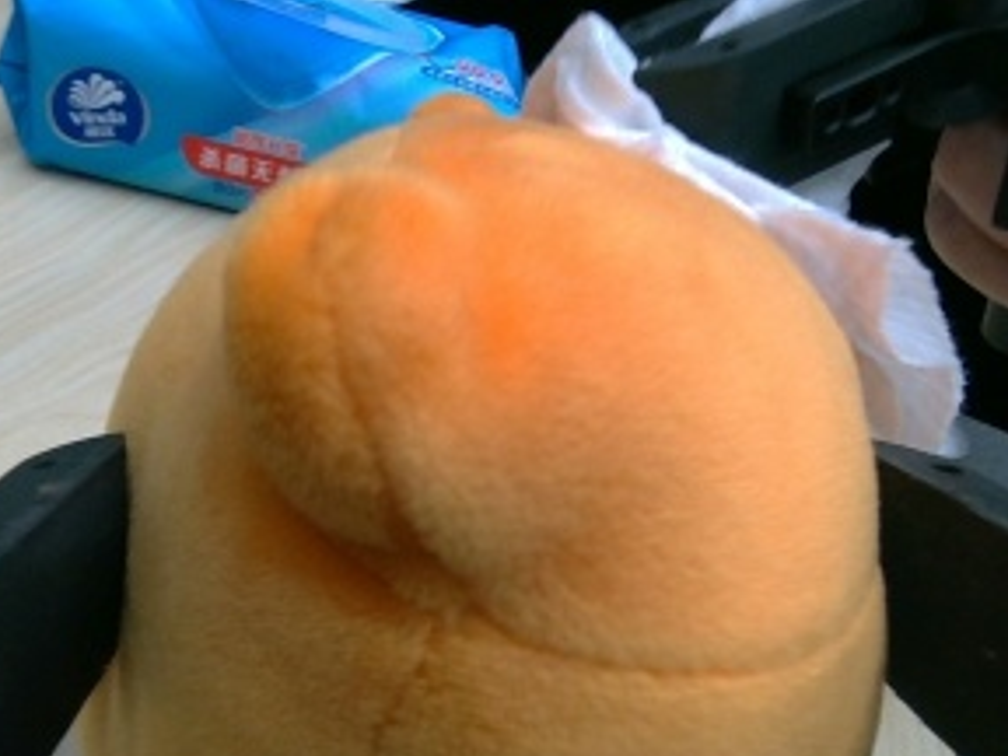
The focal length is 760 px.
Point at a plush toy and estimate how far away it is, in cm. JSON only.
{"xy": [505, 603], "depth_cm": 6.1}
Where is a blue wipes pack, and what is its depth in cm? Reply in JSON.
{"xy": [180, 96], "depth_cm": 27.0}
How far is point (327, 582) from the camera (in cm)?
6.5
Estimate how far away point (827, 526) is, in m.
0.068
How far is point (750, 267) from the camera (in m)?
0.071
